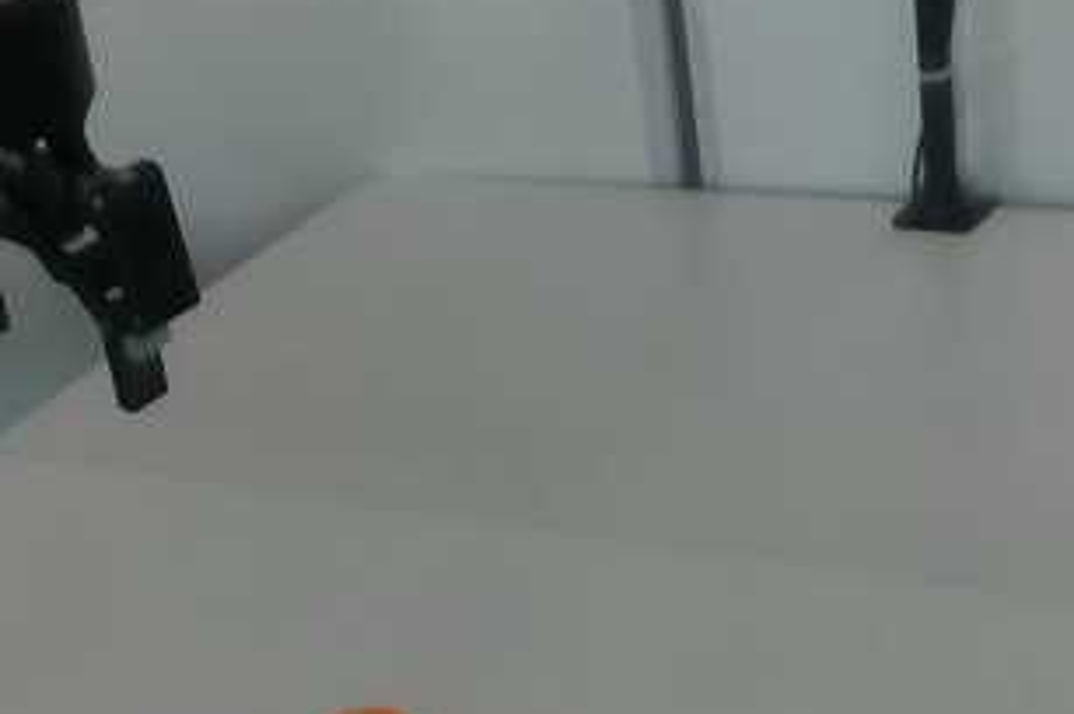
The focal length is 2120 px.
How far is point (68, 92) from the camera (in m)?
0.778
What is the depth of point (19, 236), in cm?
81.8
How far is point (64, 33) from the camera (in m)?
0.768
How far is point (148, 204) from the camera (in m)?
0.786
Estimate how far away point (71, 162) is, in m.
0.791
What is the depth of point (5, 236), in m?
0.824
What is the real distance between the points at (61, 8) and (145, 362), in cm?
13.6
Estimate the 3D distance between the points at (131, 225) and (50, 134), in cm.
4.4
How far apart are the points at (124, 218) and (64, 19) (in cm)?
7.3
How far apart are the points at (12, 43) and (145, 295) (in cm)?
10.0
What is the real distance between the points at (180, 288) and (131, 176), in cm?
4.8
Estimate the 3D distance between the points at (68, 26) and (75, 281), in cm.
9.4
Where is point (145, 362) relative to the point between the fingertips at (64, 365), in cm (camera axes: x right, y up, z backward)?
4.3, -0.4, 4.2
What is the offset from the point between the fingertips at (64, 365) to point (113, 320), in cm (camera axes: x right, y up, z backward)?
3.5, 0.9, 6.1
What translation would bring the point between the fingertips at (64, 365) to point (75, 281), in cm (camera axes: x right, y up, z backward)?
2.2, 2.3, 6.5
